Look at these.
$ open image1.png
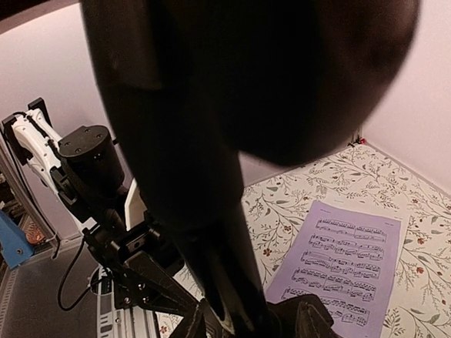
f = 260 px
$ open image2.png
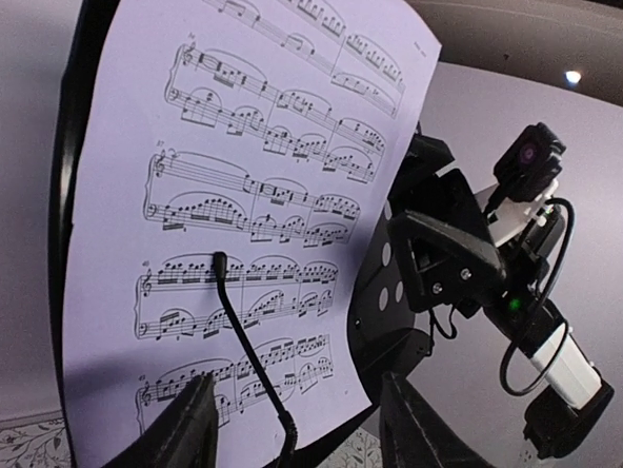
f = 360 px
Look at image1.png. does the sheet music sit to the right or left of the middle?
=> right
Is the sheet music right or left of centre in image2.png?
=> left
